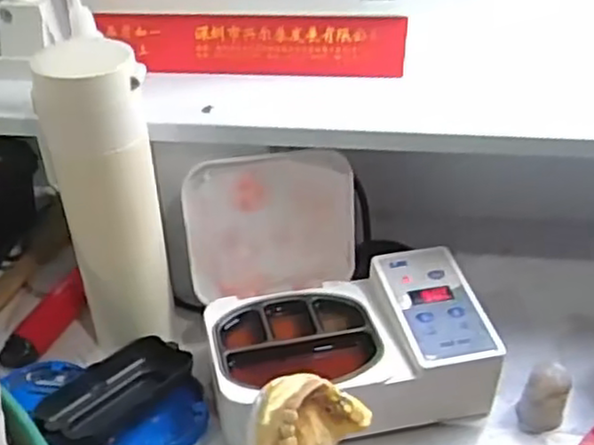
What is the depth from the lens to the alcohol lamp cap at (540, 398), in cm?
48.0
